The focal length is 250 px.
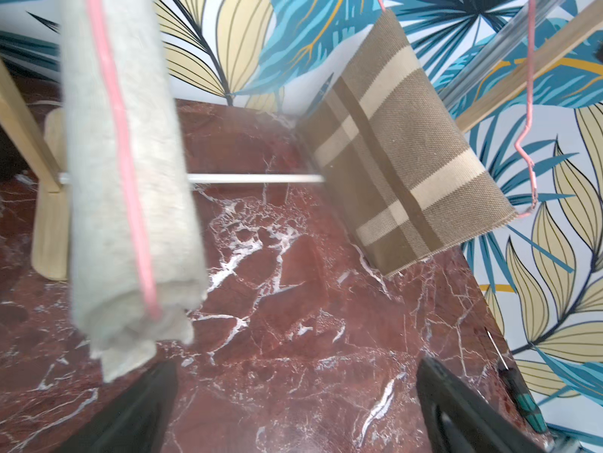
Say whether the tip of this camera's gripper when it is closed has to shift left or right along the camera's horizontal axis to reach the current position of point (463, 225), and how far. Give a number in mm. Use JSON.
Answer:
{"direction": "right", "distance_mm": 208}

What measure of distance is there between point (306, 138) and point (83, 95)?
432 mm

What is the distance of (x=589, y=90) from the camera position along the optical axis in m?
0.470

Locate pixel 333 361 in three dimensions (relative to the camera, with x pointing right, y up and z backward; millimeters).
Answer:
(46, -184, -372)

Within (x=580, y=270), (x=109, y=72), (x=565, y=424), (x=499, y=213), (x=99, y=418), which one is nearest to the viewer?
(x=99, y=418)

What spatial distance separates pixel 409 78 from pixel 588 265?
1.619ft

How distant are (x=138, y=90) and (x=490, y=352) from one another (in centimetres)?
68.2

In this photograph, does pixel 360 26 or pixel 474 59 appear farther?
pixel 474 59

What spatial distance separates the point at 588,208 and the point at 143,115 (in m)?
0.705

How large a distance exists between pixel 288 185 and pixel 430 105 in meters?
0.247

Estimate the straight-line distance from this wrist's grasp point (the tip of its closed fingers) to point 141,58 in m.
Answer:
0.168

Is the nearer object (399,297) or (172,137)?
(172,137)

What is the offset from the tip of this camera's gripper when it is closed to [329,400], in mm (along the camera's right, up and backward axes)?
(40, -172, -253)

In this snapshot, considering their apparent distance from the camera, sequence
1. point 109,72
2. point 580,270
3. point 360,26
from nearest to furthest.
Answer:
point 109,72, point 360,26, point 580,270

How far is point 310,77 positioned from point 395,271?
0.383 meters

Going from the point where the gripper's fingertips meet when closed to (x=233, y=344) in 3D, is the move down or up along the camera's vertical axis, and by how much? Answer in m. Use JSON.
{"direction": "down", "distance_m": 0.091}

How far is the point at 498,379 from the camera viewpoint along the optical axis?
50.2 cm

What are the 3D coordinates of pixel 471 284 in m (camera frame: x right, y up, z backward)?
(0.384, -0.122, -0.585)

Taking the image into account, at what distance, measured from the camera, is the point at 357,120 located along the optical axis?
0.409m

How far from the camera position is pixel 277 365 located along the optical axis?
0.336 meters

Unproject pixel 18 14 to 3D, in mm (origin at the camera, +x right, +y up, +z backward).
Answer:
(-340, 237, -292)

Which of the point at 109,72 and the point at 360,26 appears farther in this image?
the point at 360,26

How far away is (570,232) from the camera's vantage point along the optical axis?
504 millimetres

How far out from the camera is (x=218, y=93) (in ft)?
1.524

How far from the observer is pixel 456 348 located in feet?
1.599

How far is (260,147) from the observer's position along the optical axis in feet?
1.558

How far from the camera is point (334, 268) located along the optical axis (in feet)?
1.433
